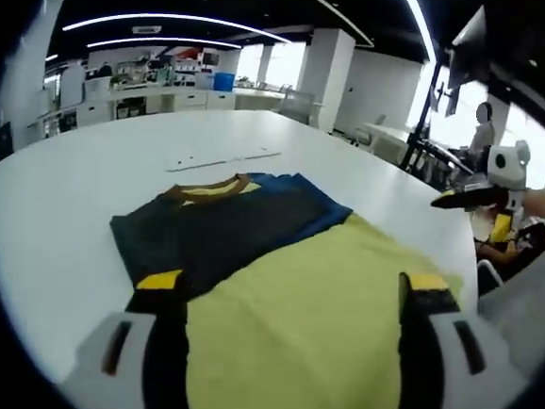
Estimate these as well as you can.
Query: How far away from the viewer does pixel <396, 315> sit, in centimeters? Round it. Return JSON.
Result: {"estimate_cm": 17}
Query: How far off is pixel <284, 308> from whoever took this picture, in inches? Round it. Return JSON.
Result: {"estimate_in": 7}
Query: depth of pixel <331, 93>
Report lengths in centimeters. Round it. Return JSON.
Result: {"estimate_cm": 382}
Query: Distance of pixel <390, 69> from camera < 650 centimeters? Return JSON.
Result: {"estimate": true}
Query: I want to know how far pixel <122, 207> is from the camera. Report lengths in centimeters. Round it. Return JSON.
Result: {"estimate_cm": 24}
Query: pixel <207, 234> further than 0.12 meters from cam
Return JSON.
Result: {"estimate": true}
